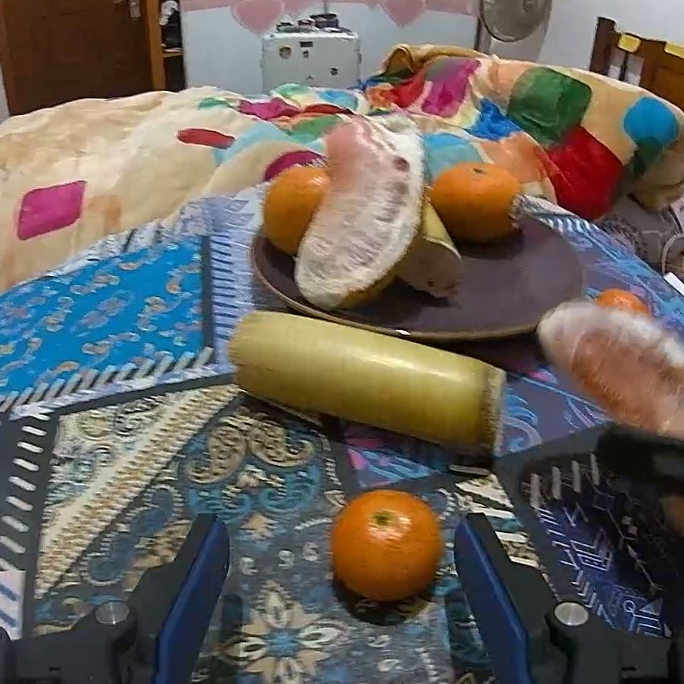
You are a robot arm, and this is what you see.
Q1. At which pixel can you see a small orange, and how far away, in meters? Write "can't see it" for anything that's not in the picture.
A1. (384, 553), 0.12m

Q2. At which pixel can you see a colourful quilt, and how far away, in meters? Write "can't see it" for anything that's not in the picture.
A2. (161, 145), 0.50m

